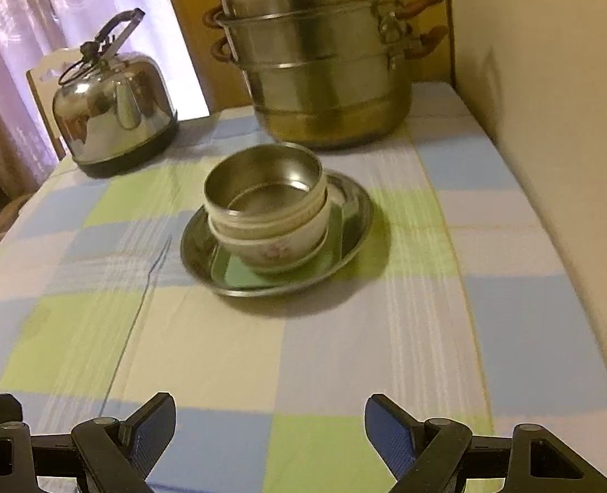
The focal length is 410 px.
Question: How far is point (x=321, y=94) to point (x=184, y=447)? Measure in centimetres.
Answer: 44.9 cm

Question: How much farther from the camera is point (x=486, y=101) than point (x=184, y=447)? Measure in centimetres.
Answer: 29.3 cm

Question: What depth would a depth sensor at the camera report for point (x=321, y=94)? Measure in centimetres.
Answer: 52.8 cm

Question: Tell me how far it is between point (x=486, y=101) and point (x=348, y=94). Measure in centimetres.
Answer: 23.8 cm

Question: how far away is point (x=71, y=369) from the camera in this shot
Measure in centimetres.
Answer: 37.5 cm

Question: Going by depth from the camera, is point (x=40, y=124) the nearer one relative to point (x=348, y=94)? Return a boolean.
Answer: false

